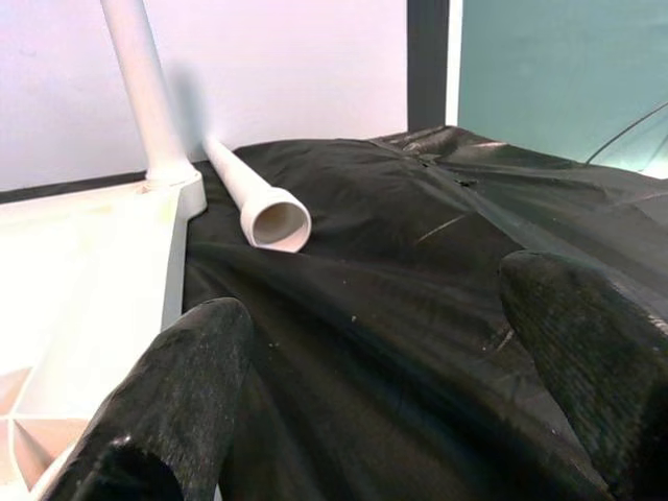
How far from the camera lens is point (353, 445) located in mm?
184

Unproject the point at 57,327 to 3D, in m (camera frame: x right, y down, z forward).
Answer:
(-0.143, 0.043, 0.220)

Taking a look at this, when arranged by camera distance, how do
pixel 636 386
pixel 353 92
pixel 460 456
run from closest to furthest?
pixel 636 386 → pixel 460 456 → pixel 353 92

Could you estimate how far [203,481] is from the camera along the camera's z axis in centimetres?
6.5

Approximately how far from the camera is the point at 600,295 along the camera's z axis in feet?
0.24

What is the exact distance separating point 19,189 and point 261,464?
639 millimetres

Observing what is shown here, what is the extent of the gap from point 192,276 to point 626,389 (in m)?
0.30

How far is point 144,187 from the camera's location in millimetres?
447

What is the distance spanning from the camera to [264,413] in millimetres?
202

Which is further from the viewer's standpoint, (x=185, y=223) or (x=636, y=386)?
(x=185, y=223)

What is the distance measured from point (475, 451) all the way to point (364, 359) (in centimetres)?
7.0

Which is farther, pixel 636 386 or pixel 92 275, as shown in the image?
pixel 92 275

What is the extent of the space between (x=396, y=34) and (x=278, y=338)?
0.62 meters

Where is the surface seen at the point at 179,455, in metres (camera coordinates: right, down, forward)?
(-0.022, 0.030, 0.060)

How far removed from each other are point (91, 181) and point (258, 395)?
55.0 centimetres

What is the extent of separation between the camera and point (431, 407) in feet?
0.64

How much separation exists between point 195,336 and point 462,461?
0.14 metres

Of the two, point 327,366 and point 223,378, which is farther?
point 327,366

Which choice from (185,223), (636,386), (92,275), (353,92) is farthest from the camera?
(353,92)

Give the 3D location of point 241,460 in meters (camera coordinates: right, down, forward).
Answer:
(-0.039, 0.092, 0.180)

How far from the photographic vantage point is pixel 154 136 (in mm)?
414

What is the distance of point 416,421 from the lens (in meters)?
0.19

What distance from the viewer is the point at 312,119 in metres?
0.70
